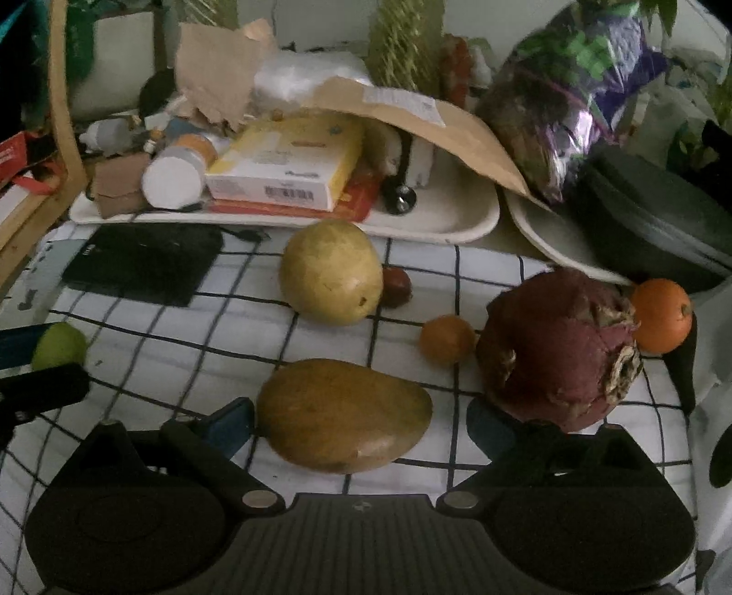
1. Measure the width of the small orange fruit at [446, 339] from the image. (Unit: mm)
Looks like 29 mm.
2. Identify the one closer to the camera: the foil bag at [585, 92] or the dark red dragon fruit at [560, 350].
Looks like the dark red dragon fruit.
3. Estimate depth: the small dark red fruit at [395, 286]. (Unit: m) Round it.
0.19 m from the camera.
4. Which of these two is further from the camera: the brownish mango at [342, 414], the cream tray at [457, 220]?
The cream tray sits farther back.
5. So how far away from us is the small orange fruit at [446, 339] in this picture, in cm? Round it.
Its depth is about 16 cm.
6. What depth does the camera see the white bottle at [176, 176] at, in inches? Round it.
I'd say 9 in.
